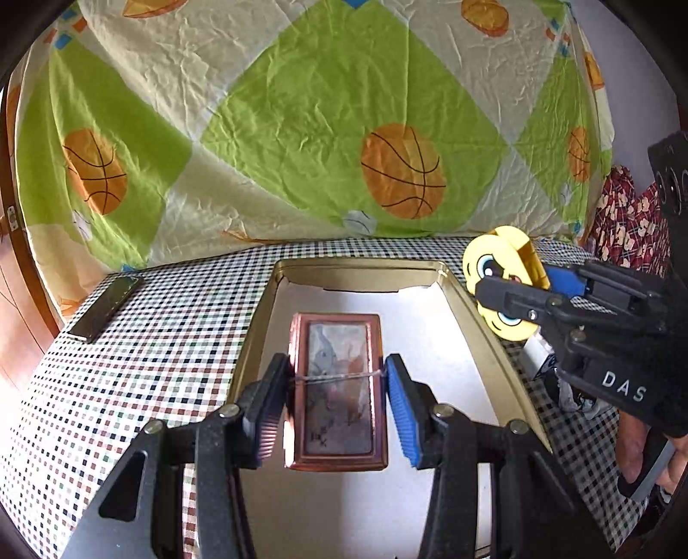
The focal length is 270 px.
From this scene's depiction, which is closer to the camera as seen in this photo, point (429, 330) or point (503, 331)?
point (503, 331)

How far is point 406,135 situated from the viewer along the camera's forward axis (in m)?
0.340

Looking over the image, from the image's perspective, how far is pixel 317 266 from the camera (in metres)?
0.304

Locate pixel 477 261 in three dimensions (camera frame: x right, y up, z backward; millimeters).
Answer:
(76, 18, -128)

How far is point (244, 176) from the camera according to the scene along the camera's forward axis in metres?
0.348

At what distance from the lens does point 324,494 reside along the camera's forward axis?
0.418 feet

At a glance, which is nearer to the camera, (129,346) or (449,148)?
(129,346)

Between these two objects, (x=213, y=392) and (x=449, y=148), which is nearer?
(x=213, y=392)

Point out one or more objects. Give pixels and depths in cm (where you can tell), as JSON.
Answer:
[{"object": "dark phone", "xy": [108, 308]}, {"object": "checked cloth tabletop", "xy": [172, 344], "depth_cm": 24.3}, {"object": "patterned sheet", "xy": [301, 108], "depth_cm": 29.3}, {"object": "copper-framed rectangular box", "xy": [338, 391], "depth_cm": 10.4}, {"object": "gold metal tray", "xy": [469, 327], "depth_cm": 22.3}]

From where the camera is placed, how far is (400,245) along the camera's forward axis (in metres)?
0.448

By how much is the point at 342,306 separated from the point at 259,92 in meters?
0.307

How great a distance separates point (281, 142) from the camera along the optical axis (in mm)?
319

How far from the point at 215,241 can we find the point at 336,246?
0.673 ft

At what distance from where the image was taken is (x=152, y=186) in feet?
1.013

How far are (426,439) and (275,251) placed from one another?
39.7 centimetres

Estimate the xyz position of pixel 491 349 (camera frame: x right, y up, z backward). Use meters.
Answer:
(0.125, -0.045, -0.183)

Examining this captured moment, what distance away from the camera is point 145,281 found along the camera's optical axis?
0.354m

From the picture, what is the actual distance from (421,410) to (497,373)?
139mm
